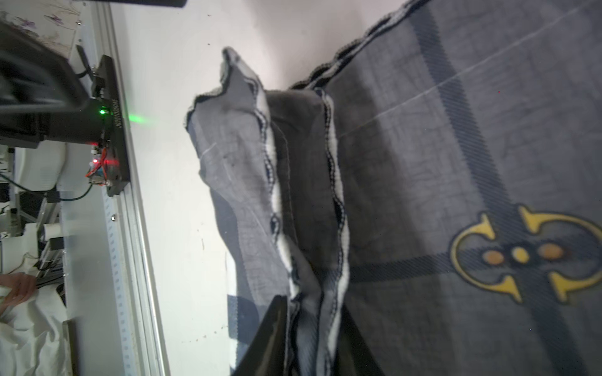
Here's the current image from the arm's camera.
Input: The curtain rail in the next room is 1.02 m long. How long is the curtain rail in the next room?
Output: The curtain rail in the next room is 1.02 m long.
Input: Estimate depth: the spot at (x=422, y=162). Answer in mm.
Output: 90 mm
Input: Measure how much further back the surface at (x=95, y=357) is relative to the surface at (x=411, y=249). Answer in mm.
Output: 288 mm
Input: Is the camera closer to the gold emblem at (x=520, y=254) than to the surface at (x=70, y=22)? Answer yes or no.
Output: Yes
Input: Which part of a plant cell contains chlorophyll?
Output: The chloroplasts
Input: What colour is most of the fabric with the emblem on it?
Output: Most of the fabric is grey.
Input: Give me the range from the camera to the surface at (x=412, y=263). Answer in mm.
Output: 94 mm
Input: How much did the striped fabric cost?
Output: I can't tell from the photo how much the fabric cost.
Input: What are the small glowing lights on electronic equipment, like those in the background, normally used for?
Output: They normally show the status of the equipment, such as whether it is powered on.
